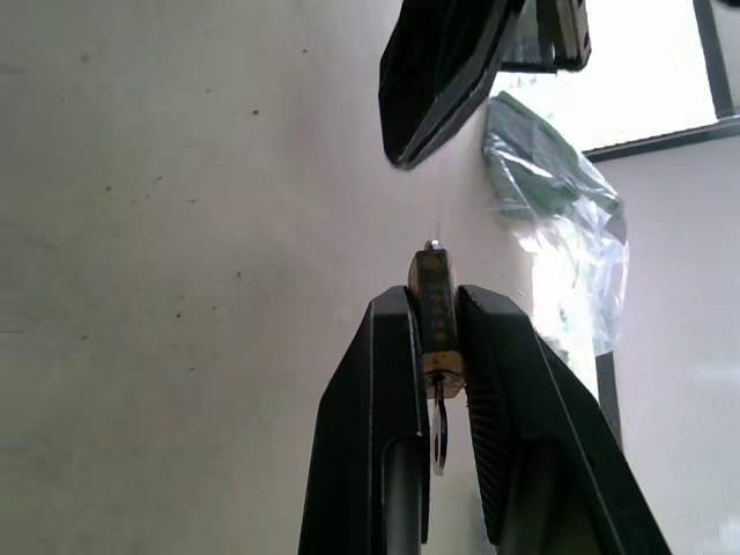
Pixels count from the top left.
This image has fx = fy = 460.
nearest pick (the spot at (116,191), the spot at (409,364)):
the spot at (409,364)
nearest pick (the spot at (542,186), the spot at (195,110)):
the spot at (195,110)
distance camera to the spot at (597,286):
584 mm
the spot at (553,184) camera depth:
516 mm
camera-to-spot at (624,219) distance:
588 mm
